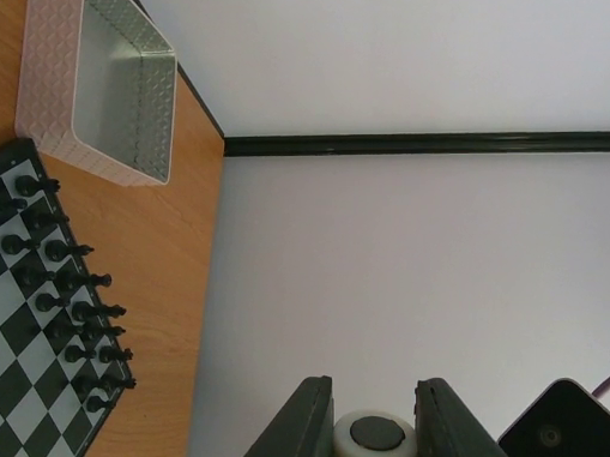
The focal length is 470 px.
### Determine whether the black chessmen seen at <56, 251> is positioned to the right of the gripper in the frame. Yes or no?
No

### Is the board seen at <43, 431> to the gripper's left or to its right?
Left

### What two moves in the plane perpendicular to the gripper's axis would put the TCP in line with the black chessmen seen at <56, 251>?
Left 27.4 centimeters; down 10.9 centimeters

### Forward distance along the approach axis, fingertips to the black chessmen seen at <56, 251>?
28.3 centimeters

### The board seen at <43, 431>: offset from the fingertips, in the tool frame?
Left 27.8 centimeters; down 24.1 centimeters; forward 21.0 centimeters

